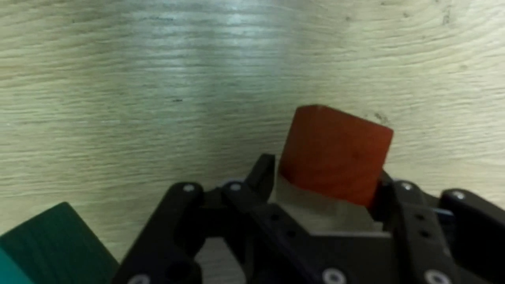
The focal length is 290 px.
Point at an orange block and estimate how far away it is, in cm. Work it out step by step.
Location: (337, 143)
Edge pixels: (287, 139), (382, 169)
Apparent size = √((382 - 287)² + (169 - 139)²) = 100 px
Real size ≈ 4.9 cm
Depth = focal length × real size / apparent size = 290 × 4.9 / 100 = 14.2 cm
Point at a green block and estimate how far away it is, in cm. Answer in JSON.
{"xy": [51, 245], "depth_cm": 12.3}
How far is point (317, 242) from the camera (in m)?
0.082
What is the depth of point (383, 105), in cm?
18.0
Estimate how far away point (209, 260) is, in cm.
17.8
